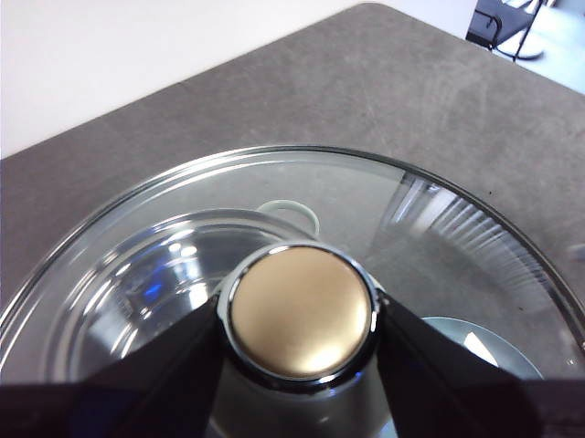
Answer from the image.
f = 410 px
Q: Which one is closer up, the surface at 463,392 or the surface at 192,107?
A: The closer one is the surface at 463,392.
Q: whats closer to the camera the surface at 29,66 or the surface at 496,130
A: The surface at 29,66, by the look of it.
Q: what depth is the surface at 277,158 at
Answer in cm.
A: 21.5 cm or so.
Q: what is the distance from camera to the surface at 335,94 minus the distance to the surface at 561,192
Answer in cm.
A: My estimate is 14.1 cm.
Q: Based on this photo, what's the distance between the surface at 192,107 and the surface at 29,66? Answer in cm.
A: About 23.4 cm apart.
